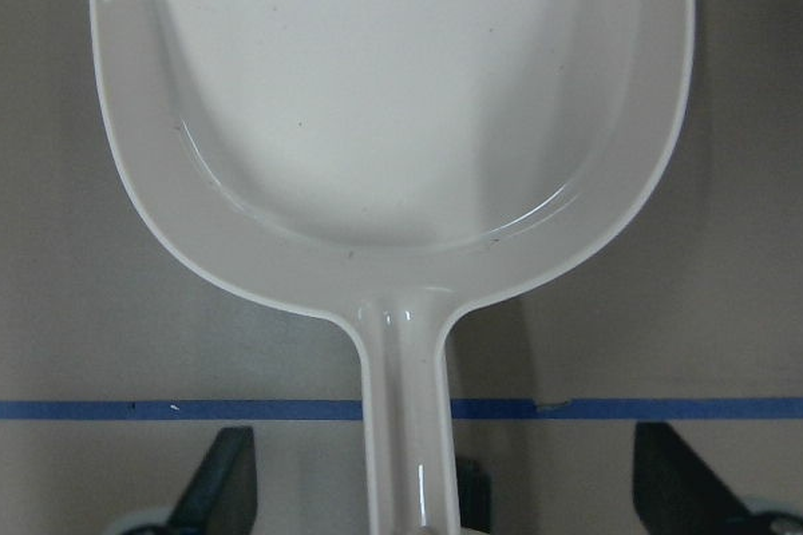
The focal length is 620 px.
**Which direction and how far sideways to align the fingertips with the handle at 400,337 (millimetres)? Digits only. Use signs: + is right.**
-11

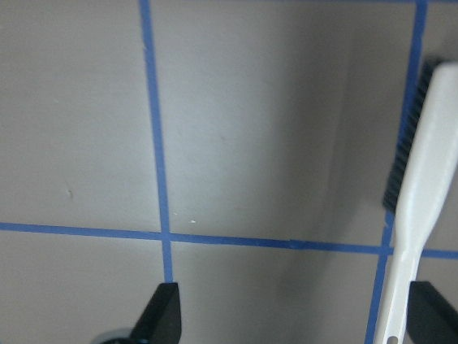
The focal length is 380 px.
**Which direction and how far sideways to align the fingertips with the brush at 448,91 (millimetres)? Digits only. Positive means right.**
126

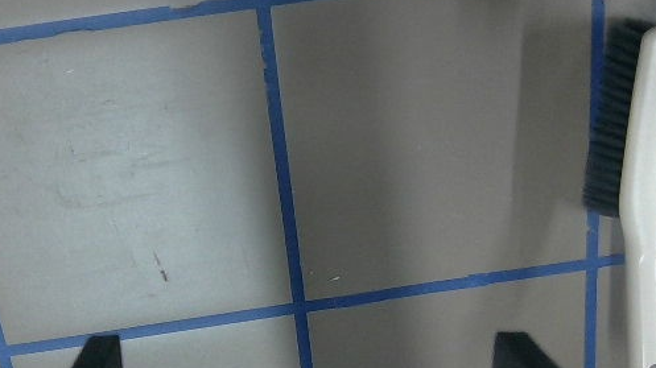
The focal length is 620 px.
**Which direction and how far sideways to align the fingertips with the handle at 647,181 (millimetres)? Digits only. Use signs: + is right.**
246

